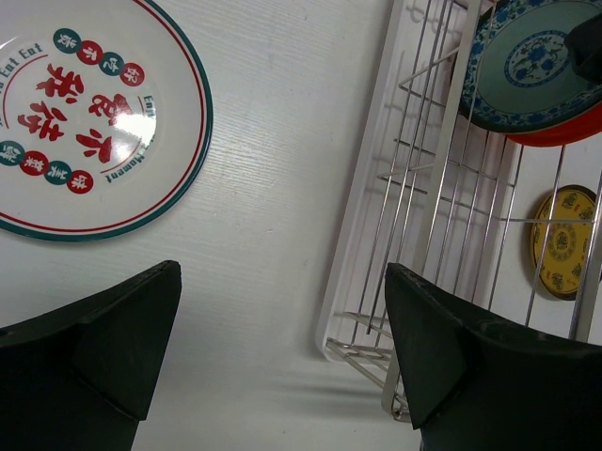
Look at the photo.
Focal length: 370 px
Input: Range to the surface at (254, 193) (cm)? No need to be exact.
Output: 34 centimeters
Input: How far is the surface at (438, 25) from where the picture was taken (cm)? No need to be exact.
Output: 39 centimeters
Input: Need depth of the surface at (321, 165) from the camera. Use cm. No need to be exact.
Output: 37 centimeters
Input: From the camera, how far is the surface at (506, 69) (cm)? No need to be exact.
Output: 35 centimeters
Input: What's the distance from my viewpoint to the surface at (185, 128) (cm)? No need to be exact.
Output: 31 centimeters
